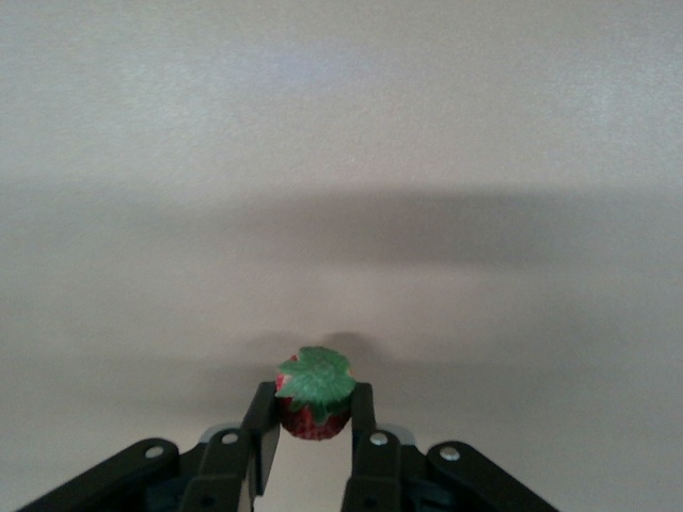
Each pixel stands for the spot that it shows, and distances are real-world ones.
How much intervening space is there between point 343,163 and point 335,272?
4.5cm

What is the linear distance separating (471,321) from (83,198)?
0.170m

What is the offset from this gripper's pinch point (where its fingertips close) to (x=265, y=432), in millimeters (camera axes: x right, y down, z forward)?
(-14, -4, -33)

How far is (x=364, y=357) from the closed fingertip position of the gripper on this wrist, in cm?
3.2

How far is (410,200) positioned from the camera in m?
0.166

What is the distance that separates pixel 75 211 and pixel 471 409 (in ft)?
0.631

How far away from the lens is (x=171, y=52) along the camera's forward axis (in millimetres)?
154

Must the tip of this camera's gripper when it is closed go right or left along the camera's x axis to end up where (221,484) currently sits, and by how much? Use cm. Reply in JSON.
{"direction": "left", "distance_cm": 1.7}

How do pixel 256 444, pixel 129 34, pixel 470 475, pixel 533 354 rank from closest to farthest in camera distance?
pixel 470 475
pixel 256 444
pixel 129 34
pixel 533 354

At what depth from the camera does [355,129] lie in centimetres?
16.0

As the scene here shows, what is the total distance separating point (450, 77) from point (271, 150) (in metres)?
0.074

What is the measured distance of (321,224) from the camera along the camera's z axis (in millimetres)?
169

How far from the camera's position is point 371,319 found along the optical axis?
0.179m

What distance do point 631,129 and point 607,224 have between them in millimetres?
37

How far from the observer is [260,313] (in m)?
0.179

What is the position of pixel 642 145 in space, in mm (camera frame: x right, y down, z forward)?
(117, -44, 160)

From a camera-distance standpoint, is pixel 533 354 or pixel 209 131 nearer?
pixel 209 131

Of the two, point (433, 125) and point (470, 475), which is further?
point (433, 125)

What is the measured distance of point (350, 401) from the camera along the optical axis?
146 millimetres

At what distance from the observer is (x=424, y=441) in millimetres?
193

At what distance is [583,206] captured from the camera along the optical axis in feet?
0.544

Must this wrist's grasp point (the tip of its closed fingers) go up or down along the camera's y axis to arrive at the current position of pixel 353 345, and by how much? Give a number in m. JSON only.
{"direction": "up", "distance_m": 0.021}

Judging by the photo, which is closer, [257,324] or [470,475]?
[470,475]

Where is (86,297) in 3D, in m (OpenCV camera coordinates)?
(-0.112, 0.017, 0.178)

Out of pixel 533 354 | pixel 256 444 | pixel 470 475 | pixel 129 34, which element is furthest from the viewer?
pixel 533 354

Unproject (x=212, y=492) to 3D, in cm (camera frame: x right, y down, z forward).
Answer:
(-2.9, 5.2, 9.0)

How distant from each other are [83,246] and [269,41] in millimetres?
114
